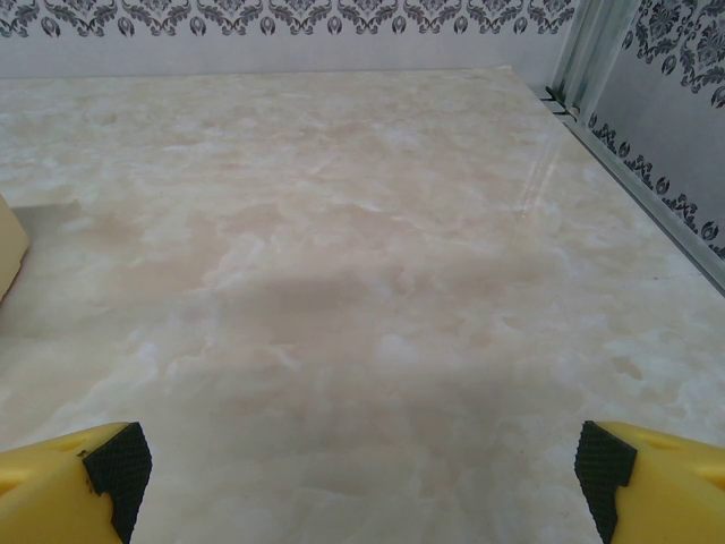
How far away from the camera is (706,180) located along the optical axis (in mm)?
335

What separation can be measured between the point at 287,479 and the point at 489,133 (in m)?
0.301

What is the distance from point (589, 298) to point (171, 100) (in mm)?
352

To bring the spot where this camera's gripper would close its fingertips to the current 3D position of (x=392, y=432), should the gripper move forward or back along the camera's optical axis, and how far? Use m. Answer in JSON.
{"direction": "forward", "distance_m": 0.088}

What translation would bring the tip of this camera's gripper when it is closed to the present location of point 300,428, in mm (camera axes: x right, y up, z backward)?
(-26, -26, -87)

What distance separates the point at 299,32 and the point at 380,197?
0.212 meters

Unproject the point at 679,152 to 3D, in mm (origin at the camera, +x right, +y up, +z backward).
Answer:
(256, 101, -356)

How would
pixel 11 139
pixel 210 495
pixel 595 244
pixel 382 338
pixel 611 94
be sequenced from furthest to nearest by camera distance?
1. pixel 611 94
2. pixel 11 139
3. pixel 595 244
4. pixel 382 338
5. pixel 210 495

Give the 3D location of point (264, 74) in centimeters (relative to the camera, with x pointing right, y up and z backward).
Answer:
(-9.2, 19.0, -41.6)

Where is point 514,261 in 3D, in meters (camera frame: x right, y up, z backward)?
(0.087, 0.009, -0.254)

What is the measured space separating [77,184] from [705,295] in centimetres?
38.3

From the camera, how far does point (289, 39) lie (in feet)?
1.322

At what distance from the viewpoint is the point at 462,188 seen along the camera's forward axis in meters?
0.302

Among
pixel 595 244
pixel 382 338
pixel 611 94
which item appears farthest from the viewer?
pixel 611 94

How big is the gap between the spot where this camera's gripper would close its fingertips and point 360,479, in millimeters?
85

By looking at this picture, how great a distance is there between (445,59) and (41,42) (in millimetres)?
360

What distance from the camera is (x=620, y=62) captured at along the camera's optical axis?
41.2 centimetres

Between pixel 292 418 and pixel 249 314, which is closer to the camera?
pixel 292 418

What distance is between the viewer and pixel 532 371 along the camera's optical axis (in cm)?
20.4

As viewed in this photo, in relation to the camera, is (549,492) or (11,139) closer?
(549,492)

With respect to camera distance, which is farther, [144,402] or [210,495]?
[144,402]

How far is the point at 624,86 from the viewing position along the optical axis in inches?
16.11

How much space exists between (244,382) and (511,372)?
12.0 cm

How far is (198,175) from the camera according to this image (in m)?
0.301

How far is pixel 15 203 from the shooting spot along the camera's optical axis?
0.891 feet

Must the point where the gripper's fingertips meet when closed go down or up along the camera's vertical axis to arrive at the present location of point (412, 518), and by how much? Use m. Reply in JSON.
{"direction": "down", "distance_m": 0.051}

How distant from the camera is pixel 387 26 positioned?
0.408 metres
